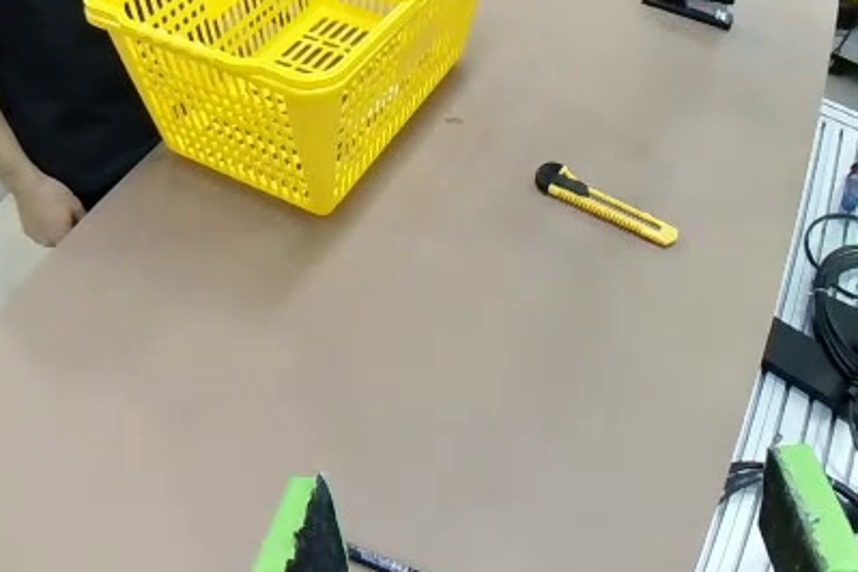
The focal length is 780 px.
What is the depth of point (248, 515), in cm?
50.1
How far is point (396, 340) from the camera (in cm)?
60.7
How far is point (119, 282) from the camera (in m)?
0.608
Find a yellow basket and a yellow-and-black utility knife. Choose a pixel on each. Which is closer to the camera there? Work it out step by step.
Yellow basket: pixel (284, 26), depth ~ 82.0 cm
Yellow-and-black utility knife: pixel (558, 181), depth ~ 72.1 cm
Comparison: 72.1 < 82.0
Closer: yellow-and-black utility knife
